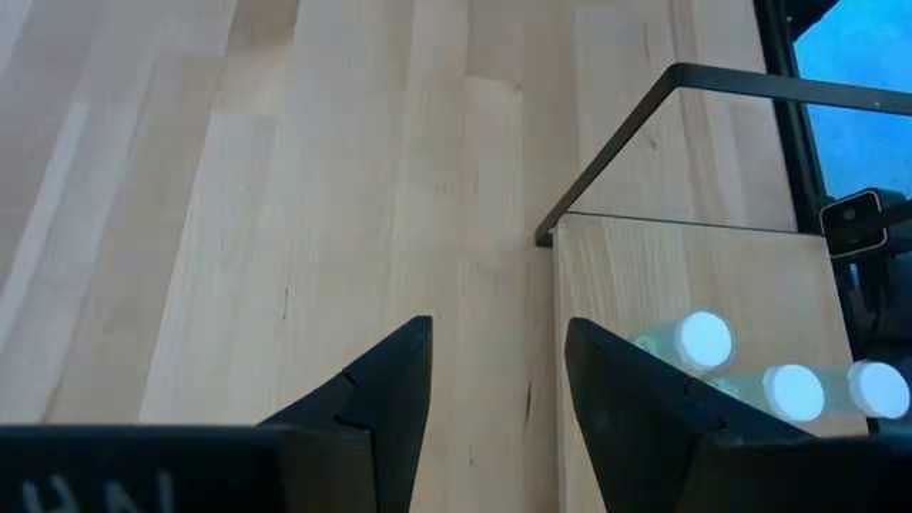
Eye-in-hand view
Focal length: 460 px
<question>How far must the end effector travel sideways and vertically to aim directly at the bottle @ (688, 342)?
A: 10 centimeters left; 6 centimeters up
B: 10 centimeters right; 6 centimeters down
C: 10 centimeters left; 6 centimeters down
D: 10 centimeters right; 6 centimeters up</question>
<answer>B: 10 centimeters right; 6 centimeters down</answer>
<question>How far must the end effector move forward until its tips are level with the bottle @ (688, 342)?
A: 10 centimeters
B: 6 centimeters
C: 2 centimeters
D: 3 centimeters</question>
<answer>A: 10 centimeters</answer>
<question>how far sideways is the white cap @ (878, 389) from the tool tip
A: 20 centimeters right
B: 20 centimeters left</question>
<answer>A: 20 centimeters right</answer>
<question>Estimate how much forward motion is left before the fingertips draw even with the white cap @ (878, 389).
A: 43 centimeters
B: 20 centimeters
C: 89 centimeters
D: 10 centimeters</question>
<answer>D: 10 centimeters</answer>
